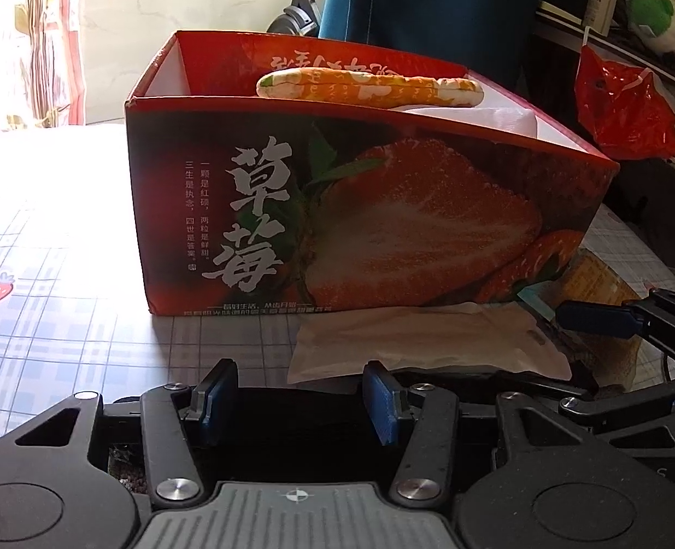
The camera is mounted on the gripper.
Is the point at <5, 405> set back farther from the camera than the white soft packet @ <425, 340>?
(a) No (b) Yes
a
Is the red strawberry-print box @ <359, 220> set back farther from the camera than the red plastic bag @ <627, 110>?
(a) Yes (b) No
b
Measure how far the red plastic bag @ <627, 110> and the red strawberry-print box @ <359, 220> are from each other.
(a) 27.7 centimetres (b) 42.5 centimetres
b
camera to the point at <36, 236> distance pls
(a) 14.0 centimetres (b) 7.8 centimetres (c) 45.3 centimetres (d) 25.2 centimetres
d
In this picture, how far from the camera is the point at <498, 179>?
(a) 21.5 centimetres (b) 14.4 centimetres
a
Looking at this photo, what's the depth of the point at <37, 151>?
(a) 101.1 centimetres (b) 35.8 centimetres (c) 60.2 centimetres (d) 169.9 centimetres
b
